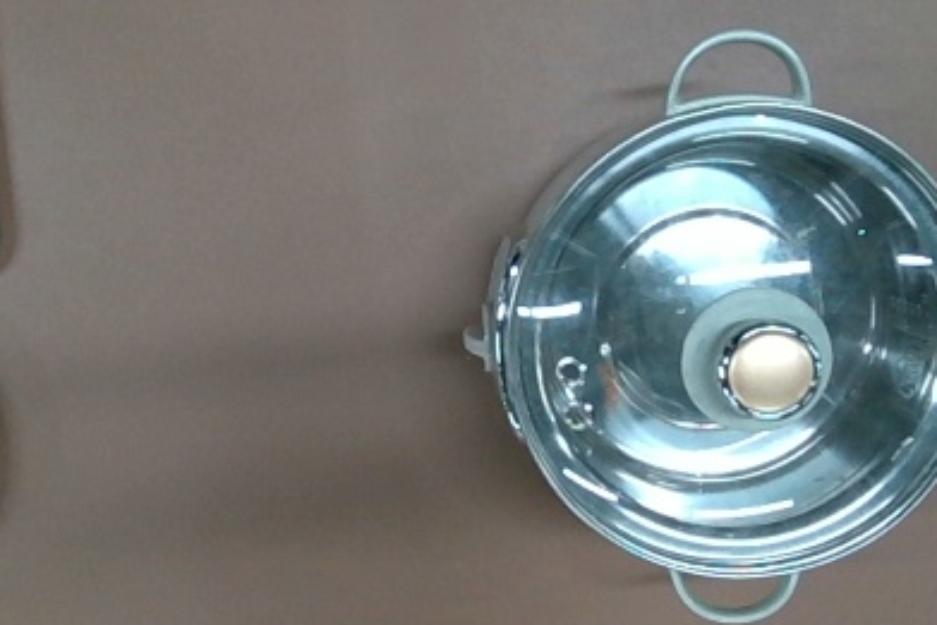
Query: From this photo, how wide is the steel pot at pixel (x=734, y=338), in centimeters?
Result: Somewhere near 24.3 centimeters.
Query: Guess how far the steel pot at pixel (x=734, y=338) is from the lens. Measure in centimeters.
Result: 41.9 centimeters.
